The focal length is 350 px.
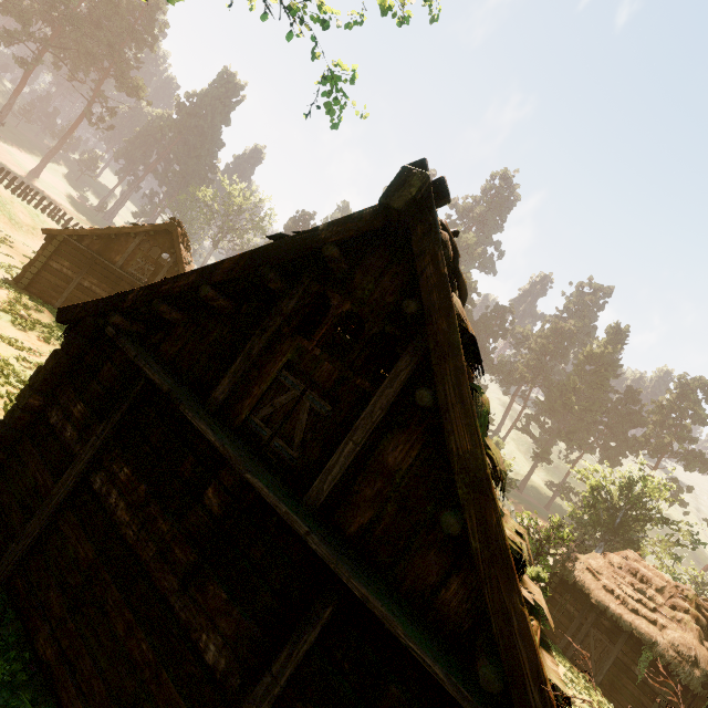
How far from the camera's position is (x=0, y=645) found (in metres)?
4.49

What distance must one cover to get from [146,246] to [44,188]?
1917 inches

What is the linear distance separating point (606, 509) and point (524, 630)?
38.0 meters

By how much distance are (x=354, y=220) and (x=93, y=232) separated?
21.5 metres

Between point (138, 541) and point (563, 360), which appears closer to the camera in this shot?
point (138, 541)

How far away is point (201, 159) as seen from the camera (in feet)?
251

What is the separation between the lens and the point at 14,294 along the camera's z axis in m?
16.5

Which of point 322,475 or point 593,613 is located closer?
point 322,475

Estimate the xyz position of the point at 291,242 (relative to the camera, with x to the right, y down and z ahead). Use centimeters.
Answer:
(-87, -155, 494)

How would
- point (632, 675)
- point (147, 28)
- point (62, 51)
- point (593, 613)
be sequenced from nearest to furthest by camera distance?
1. point (632, 675)
2. point (593, 613)
3. point (62, 51)
4. point (147, 28)

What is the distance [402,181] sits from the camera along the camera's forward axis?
4211 millimetres

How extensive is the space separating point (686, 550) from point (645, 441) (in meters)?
38.8

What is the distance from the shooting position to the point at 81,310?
238 inches

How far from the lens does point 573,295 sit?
71000mm

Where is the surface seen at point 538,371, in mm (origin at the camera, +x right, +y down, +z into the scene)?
(34276, 3191, 65875)

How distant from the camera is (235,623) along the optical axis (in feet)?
12.7

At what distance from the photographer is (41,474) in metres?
5.53

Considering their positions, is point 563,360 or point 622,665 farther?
point 563,360

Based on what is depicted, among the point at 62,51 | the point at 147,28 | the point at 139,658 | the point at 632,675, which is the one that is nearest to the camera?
the point at 139,658

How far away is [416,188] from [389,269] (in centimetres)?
113

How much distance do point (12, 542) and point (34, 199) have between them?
141ft

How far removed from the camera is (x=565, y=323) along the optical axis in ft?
224

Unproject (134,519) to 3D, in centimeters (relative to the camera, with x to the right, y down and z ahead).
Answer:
(-293, 220, 472)
